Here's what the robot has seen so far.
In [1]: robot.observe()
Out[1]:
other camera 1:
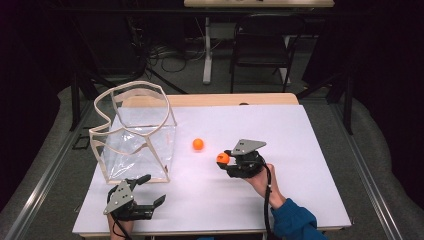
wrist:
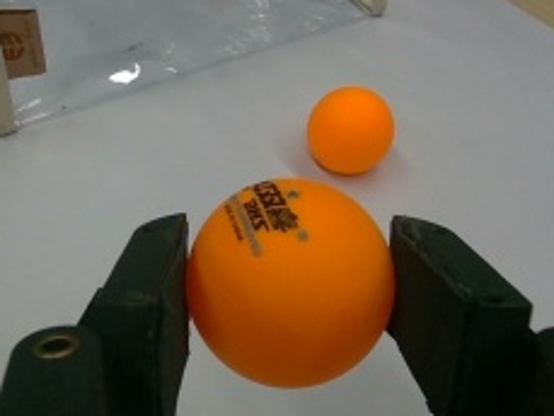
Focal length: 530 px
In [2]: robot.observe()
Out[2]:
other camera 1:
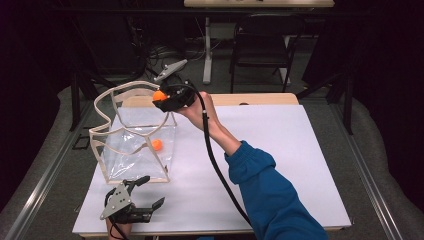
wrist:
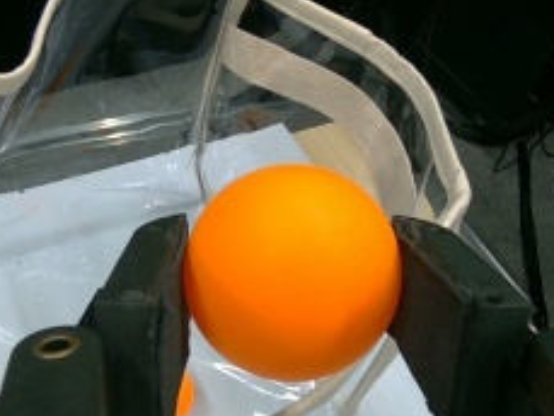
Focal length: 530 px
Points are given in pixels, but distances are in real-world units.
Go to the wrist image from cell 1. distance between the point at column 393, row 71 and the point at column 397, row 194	10 cm
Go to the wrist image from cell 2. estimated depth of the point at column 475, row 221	139 cm
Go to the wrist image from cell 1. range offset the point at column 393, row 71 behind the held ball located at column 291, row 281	24 cm
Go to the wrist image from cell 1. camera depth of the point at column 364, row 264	7 cm
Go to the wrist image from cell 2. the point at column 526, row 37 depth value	142 cm
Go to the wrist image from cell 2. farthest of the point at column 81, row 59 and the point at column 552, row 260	the point at column 552, row 260
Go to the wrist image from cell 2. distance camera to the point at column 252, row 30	29 cm
